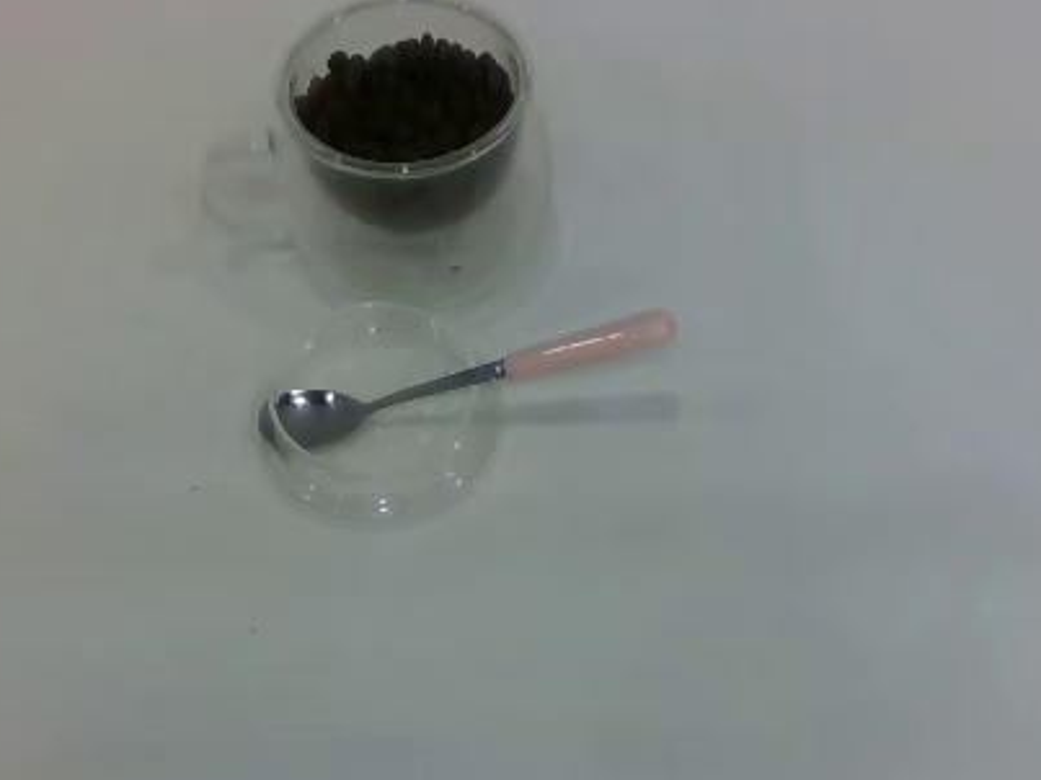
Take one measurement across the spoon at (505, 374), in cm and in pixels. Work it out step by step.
Physical size ≈ 14.4 cm
Edges: (280, 424), (673, 338)
Size in the image = sqrt((673 - 280)^2 + (424 - 338)^2) = 402 px
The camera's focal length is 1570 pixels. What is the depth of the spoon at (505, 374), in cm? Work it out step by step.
Depth = focal length * physical size / size in the image = 1570 * 14.4 / 402 = 56.2 cm
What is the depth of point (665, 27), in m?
0.66
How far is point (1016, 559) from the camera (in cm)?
52.9
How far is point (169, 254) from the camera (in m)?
0.61
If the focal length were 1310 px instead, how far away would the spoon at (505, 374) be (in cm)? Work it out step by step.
Depth = focal length * physical size / size in the image = 1310 * 14.4 / 402 = 46.9 cm
